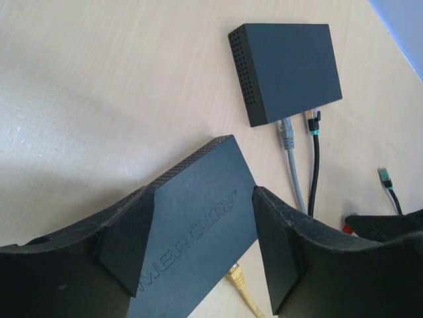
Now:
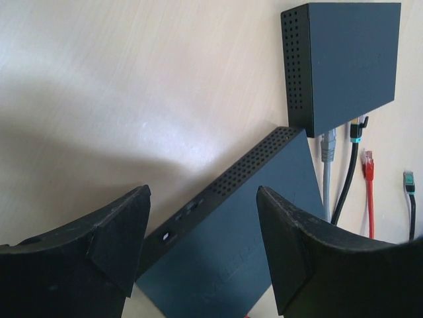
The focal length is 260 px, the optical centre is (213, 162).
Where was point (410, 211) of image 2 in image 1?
[395, 206]
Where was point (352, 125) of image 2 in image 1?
[309, 120]
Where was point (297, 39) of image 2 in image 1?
[241, 50]
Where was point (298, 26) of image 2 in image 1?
[240, 41]
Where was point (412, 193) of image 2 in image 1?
[391, 188]
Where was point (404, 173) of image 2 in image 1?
[378, 169]
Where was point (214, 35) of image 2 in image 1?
[174, 50]
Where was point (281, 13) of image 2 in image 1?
[228, 35]
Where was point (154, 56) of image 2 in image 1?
[129, 64]
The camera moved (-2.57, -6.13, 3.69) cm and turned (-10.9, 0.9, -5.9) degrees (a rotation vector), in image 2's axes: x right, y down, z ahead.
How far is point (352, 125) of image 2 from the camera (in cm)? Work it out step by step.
Match in image 1: (309, 120)
Lens distortion: small
With the camera's turn undone = (309, 120) rotated by (10.9, -0.9, 5.9) degrees = (315, 78)
Disparity in y = 78 - 125 = -47 px
Pixels from centre = 78 - 162 = -84 px
Depth = (focal length · move down - pixels from centre · move ahead) / disparity = (260 · (-6.13) - (-84) · 3.69) / (-47) = (-1593.8 - (-309.96)) / (-47) = -1283.84 / (-47) = 27.3 cm
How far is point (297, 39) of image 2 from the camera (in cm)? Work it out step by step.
Match in image 1: (241, 50)
Lens distortion: small
With the camera's turn undone = (241, 50) rotated by (10.9, -0.9, 5.9) degrees = (255, -10)
Disparity in y = -10 - 39 = -49 px
Pixels from centre = -10 - 162 = -172 px
Depth = (focal length · move down - pixels from centre · move ahead) / disparity = (260 · (-6.13) - (-172) · 3.69) / (-49) = (-1593.8 - (-634.68)) / (-49) = -959.12 / (-49) = 19.6 cm
